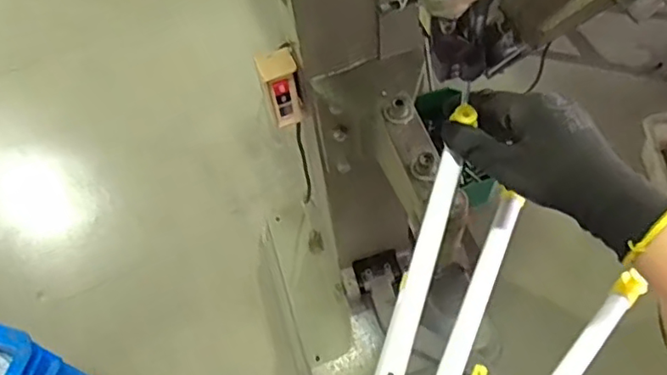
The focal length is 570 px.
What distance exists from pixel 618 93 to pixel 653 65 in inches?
11.39

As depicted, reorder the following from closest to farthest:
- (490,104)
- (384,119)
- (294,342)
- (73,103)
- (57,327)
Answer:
(490,104) → (384,119) → (294,342) → (57,327) → (73,103)

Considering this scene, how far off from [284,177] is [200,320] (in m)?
0.493

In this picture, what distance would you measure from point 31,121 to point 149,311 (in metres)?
0.800

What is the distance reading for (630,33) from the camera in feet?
6.289

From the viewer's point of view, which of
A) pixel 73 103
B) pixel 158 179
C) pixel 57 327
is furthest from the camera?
pixel 73 103

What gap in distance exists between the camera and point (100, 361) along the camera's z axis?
1562 mm

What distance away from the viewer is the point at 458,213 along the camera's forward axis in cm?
54.6

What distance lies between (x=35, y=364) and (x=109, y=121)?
1.170 meters

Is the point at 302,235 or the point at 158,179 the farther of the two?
the point at 158,179

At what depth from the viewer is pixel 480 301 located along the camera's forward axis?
0.432 meters

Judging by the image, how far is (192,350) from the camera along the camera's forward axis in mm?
1567

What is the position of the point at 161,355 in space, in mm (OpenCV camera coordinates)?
(-482, 472, 1593)

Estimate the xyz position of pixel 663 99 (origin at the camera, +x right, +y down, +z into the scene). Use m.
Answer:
(1.038, -0.277, 1.789)

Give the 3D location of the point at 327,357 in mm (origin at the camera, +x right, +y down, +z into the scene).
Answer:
(-15, 395, 1318)

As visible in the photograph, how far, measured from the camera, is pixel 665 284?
33.7 centimetres

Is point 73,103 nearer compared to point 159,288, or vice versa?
point 159,288

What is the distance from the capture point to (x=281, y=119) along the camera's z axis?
83.2 cm

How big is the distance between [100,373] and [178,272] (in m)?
0.345

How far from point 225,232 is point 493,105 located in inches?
56.24

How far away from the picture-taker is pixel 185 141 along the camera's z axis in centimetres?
178.7

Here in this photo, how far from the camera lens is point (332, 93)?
0.705 m

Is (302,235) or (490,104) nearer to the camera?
(490,104)
